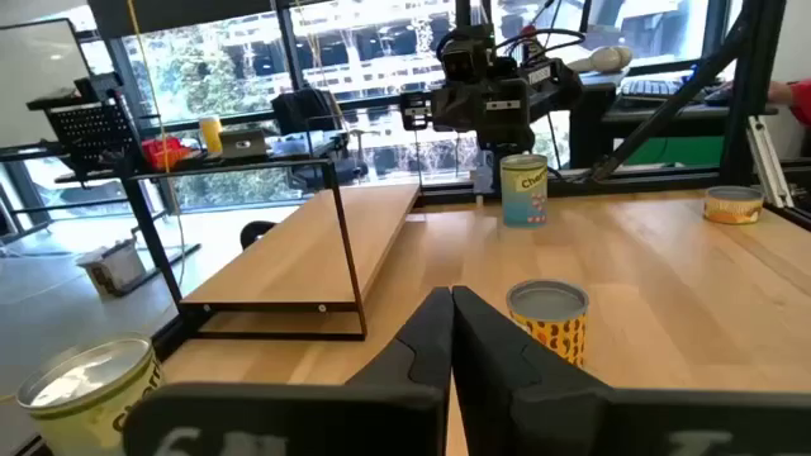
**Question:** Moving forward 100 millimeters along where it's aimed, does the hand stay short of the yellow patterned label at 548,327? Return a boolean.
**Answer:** true

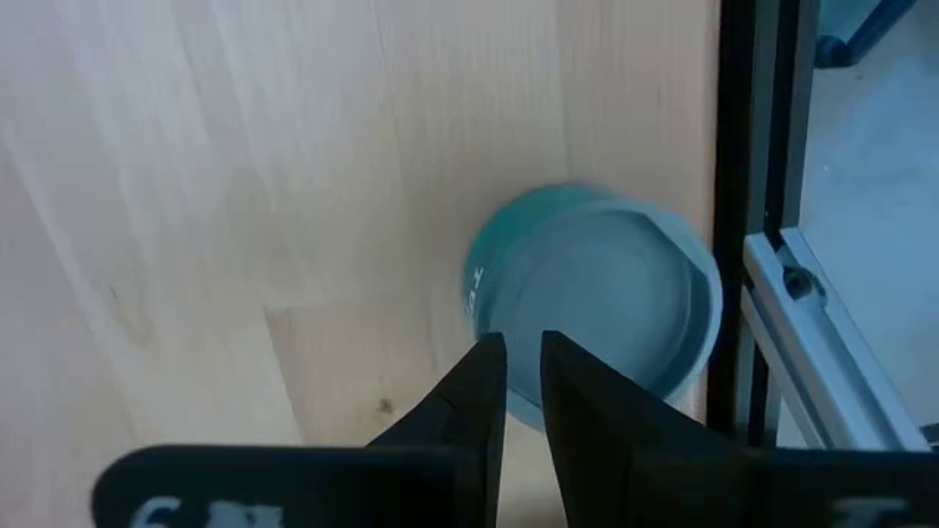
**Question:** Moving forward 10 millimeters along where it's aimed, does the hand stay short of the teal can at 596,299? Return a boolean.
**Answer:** true

